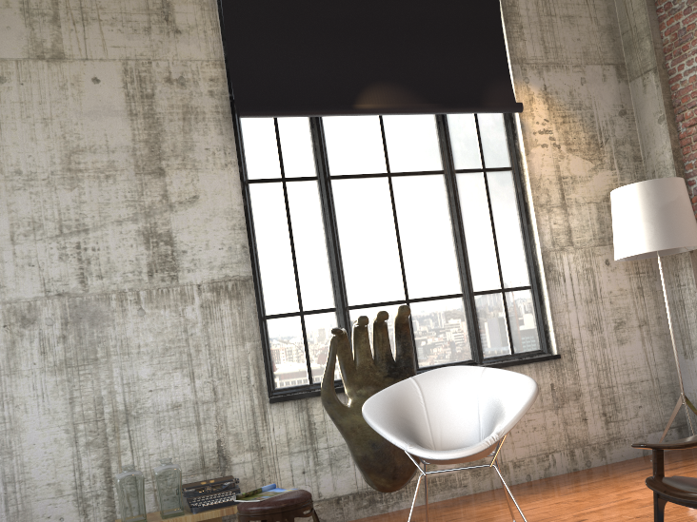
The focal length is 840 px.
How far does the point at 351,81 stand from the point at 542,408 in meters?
3.07

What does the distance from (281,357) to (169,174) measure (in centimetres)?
155

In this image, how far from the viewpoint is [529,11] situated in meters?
7.47

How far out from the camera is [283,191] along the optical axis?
649 centimetres

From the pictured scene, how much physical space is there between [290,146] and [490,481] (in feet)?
10.1

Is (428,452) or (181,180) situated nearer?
(428,452)

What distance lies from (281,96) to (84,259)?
1.91 m

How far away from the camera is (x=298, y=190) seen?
654 cm

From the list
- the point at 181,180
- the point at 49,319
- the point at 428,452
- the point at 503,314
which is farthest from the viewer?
the point at 503,314

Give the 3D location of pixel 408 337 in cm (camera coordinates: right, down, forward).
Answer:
(43, 54, 600)

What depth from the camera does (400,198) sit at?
684 cm

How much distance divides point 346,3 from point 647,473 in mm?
4361

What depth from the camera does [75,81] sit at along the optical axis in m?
5.99

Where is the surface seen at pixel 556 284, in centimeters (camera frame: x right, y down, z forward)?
(177, 20, 711)

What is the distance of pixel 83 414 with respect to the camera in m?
5.63

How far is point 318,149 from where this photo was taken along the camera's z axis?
6630 mm

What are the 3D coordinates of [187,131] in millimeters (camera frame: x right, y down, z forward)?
(-1170, -938, 6204)

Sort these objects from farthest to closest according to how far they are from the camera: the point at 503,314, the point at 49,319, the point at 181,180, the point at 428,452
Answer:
the point at 503,314, the point at 181,180, the point at 49,319, the point at 428,452

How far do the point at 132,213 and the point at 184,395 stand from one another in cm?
132

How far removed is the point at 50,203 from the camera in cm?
579

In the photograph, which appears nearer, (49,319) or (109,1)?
(49,319)

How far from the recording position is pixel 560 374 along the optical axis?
275 inches

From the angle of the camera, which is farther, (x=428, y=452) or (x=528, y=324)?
(x=528, y=324)
